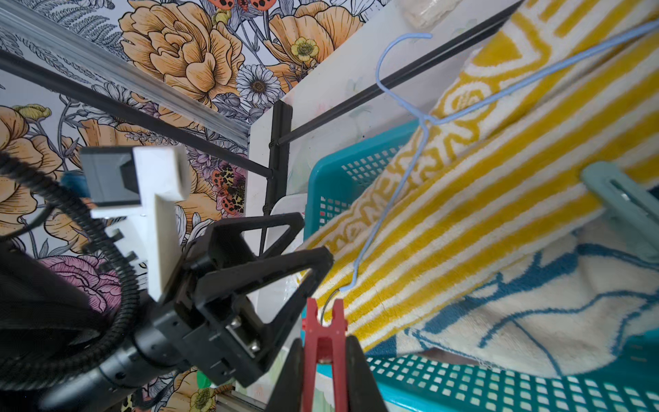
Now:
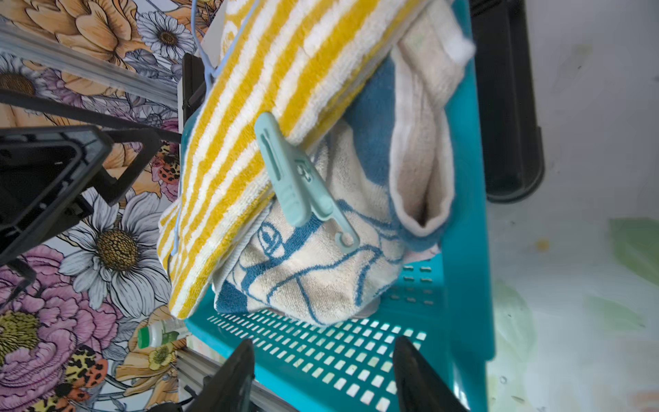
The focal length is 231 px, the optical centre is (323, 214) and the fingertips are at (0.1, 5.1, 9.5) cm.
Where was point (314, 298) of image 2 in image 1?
[547, 344]
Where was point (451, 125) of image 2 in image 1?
out of view
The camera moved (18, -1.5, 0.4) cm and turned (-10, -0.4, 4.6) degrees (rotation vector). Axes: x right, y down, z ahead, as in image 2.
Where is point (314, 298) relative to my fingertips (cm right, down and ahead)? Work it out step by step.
In image 1: (547, 344)
Lens distortion: small
With the camera's turn undone = (547, 344) rotated by (10, 0.4, -4.6) degrees = (542, 279)
Shift in x = 542 − 314 = 228 px
Pixels from centre = 542 − 323 = 219 px
Depth = (focal length × move right − pixels from centre × move ahead) ÷ shift = (231 × 18 − 219 × 0.4) ÷ 228 = (4158 − 87.6) ÷ 228 = 4070.4 ÷ 228 = 17.9 cm
Right of the camera ≈ -0.7 cm
Down from the camera ≈ 6.0 cm
From the fingertips = (right, down, depth) − fingertips = (-0.7, 6.0, 17.9) − (0.1, 5.1, 9.5) = (-0.8, 0.9, 8.4) cm
Between the fingers? no
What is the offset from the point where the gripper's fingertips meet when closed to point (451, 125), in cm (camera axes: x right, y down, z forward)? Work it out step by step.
In image 1: out of view, so can't triangulate
Estimated depth ≈ 9.2 cm
Right of the camera ≈ 5.1 cm
Down from the camera ≈ -3.3 cm
From the fingertips = (right, down, depth) − fingertips = (5.1, -3.3, 9.2) − (0.1, 5.1, 9.5) = (5.0, -8.4, -0.3) cm
Between the fingers? no
